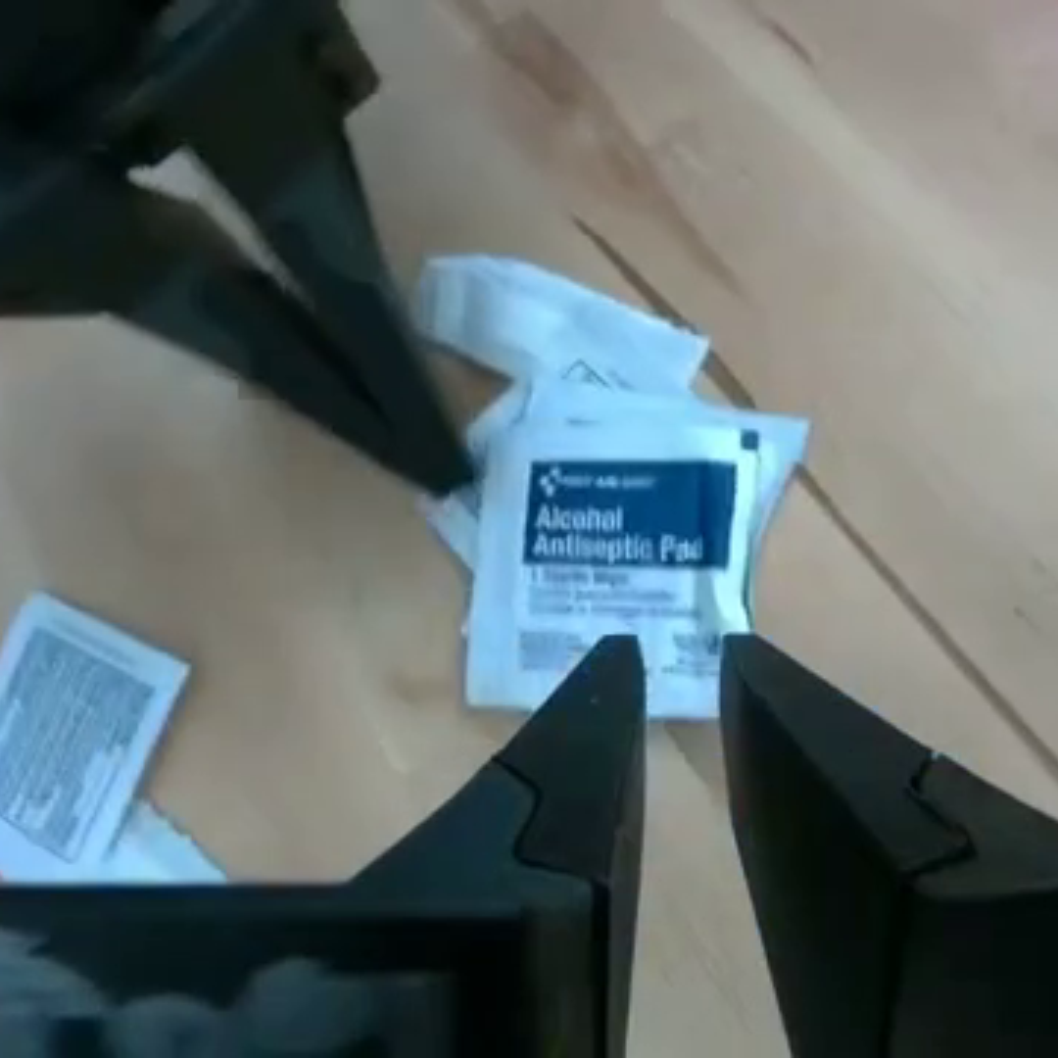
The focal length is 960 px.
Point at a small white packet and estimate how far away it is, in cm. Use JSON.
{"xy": [618, 501], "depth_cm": 17.0}
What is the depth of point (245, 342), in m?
0.148
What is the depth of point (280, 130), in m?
0.136
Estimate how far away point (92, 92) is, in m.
0.131
